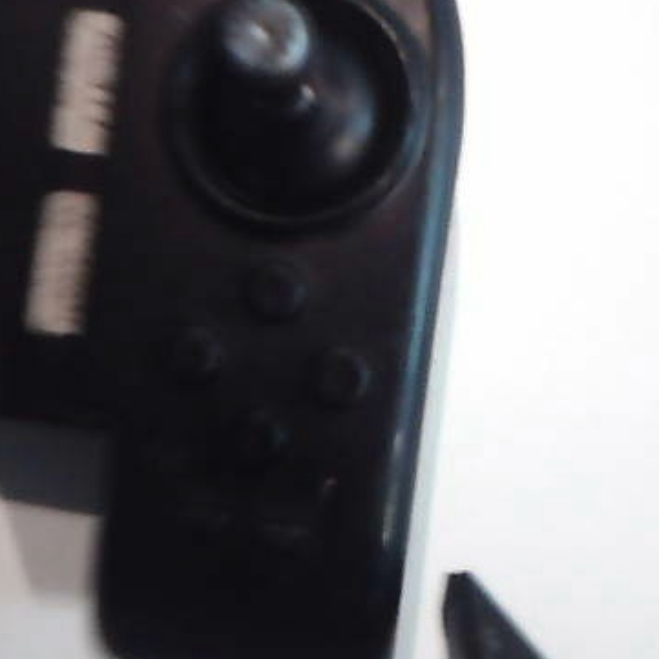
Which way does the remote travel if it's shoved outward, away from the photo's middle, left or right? left
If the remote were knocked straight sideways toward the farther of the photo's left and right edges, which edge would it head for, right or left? right
